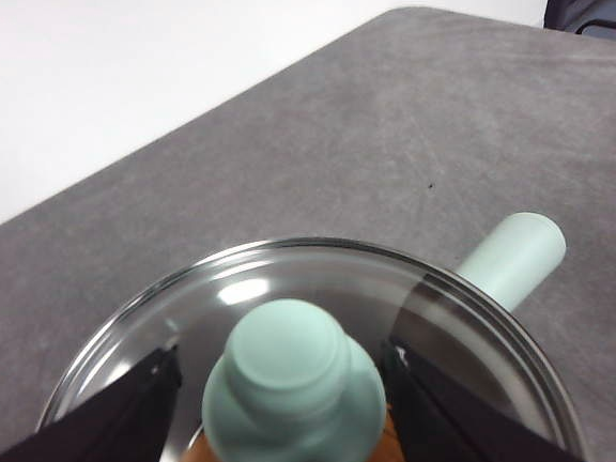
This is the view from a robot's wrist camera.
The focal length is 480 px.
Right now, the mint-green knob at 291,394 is 14 mm from the gripper tips.
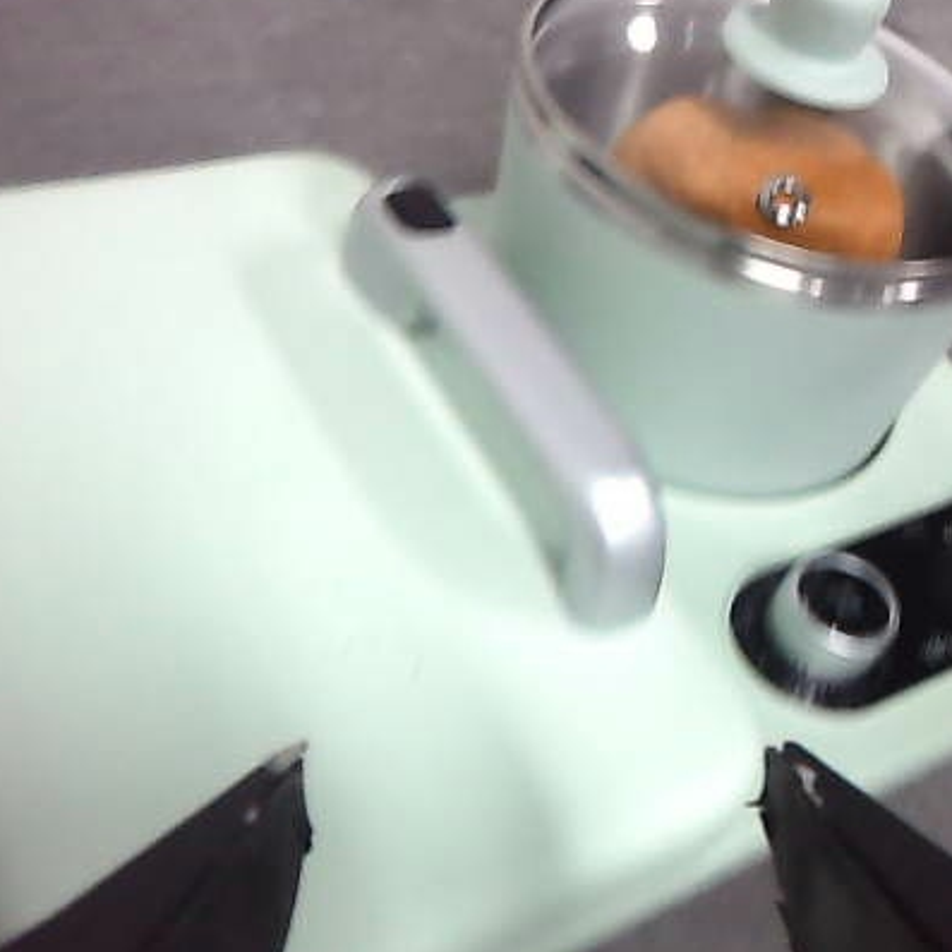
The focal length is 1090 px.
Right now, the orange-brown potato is 234 mm from the gripper tips.
